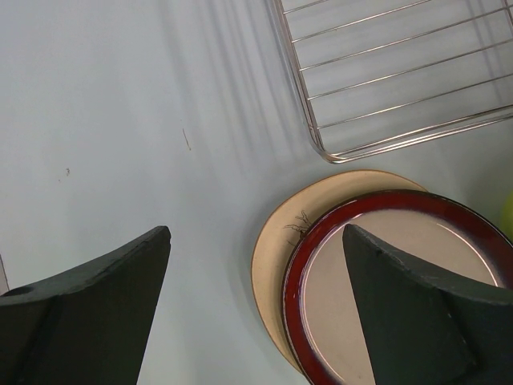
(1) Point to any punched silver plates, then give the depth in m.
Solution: not in the image
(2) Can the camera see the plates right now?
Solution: yes
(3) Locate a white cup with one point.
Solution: can't see any white cup
